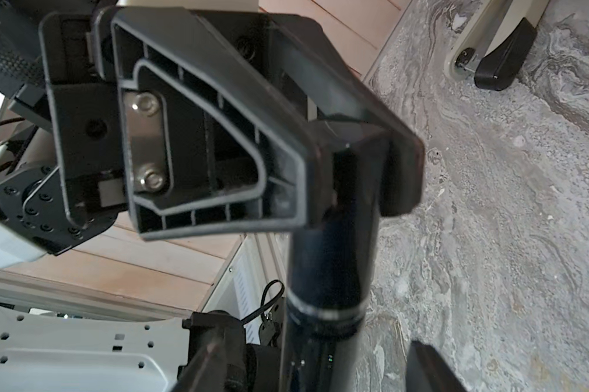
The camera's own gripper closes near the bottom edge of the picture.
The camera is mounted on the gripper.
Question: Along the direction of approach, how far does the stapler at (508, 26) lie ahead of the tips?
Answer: 31.2cm

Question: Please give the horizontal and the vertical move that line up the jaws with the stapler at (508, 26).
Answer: right 16.8cm, up 1.9cm

